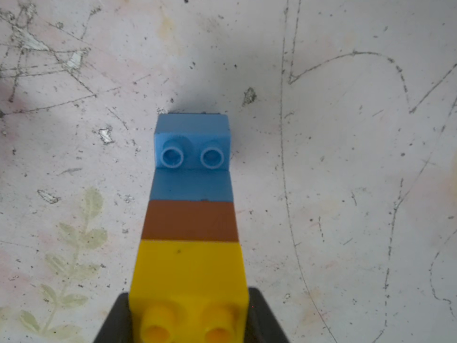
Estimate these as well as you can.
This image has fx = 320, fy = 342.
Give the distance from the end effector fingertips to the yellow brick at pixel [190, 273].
1.4 centimeters from the fingertips.
